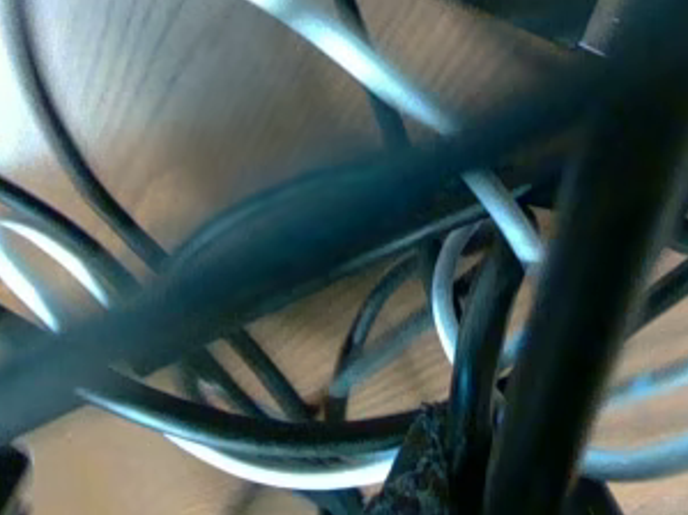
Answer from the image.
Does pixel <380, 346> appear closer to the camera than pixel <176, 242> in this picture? yes
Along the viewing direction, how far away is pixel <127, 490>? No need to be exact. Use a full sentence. Measured from the camera, pixel <127, 490> is 65 centimeters away.
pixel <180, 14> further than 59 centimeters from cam no
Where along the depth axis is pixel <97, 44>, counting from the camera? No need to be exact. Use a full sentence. The camera sees pixel <97, 44> at a depth of 34 centimeters.
